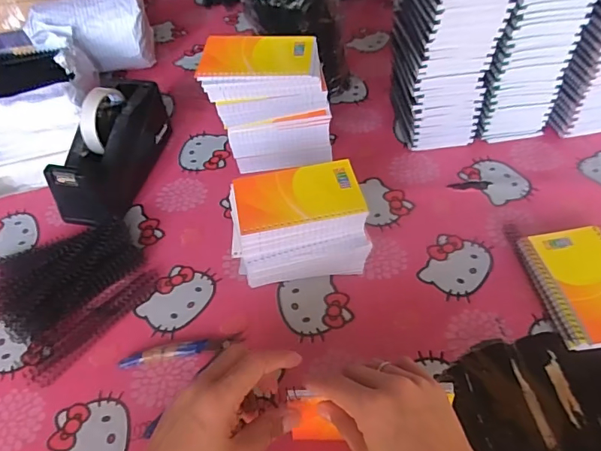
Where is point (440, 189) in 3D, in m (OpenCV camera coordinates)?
(0.183, -0.048, 0.609)

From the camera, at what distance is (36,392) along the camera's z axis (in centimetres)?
46.6

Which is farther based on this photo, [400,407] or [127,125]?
[127,125]

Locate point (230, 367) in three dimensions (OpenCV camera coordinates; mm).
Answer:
(-51, 102, 336)

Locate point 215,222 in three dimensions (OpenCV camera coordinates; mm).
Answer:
(-108, -3, 597)

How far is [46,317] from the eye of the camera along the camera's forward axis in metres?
0.507

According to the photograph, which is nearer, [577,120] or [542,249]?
[542,249]

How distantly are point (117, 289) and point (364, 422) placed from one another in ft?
1.111

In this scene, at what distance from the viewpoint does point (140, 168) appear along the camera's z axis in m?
0.646

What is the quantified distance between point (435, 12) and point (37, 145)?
623 mm

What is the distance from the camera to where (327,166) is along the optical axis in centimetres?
52.0

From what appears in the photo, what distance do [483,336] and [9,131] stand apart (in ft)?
2.458

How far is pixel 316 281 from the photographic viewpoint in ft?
1.742

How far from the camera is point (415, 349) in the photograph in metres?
0.474

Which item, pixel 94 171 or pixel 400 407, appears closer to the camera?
pixel 400 407

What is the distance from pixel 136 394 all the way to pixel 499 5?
22.26 inches

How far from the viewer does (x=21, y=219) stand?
629mm

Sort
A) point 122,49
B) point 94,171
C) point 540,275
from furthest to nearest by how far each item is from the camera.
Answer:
point 122,49
point 94,171
point 540,275

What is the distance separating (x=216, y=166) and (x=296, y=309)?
0.266 m

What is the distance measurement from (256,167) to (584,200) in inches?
16.72

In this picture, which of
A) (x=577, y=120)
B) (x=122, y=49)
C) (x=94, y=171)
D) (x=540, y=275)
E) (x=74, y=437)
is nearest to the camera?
(x=74, y=437)

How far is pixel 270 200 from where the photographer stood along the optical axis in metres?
0.490

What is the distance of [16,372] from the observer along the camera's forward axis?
0.481 m
